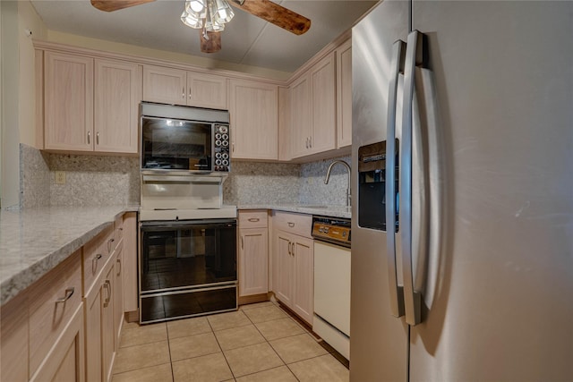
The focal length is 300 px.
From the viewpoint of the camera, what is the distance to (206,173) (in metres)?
2.74

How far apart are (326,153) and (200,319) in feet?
5.81

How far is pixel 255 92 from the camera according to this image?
10.1 feet

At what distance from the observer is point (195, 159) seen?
2.67 m

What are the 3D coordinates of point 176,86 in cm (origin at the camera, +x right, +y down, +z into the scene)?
(-102, -97, 277)

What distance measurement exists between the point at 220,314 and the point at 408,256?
2.12 metres

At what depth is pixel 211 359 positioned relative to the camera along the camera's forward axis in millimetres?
1874

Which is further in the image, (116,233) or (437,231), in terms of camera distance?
(116,233)

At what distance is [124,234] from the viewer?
2359 mm

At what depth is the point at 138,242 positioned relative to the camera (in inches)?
95.5

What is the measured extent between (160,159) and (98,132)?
1.93 ft

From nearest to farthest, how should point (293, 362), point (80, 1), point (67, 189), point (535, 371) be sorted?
1. point (535, 371)
2. point (293, 362)
3. point (80, 1)
4. point (67, 189)

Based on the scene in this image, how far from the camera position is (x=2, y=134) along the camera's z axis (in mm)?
1986

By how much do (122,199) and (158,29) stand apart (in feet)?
5.20

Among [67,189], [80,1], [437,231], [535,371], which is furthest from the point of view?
[67,189]

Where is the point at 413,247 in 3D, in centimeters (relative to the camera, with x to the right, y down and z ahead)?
(39, 17, 91)

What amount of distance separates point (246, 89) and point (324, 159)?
1.07 metres

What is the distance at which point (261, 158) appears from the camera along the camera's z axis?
3.12 m

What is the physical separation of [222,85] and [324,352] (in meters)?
2.47

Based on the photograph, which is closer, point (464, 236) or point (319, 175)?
point (464, 236)

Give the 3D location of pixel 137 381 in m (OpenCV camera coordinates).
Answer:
(-0.82, 1.05, 1.64)

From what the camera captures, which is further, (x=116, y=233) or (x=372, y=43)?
(x=116, y=233)

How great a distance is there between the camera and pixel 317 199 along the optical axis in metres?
3.19
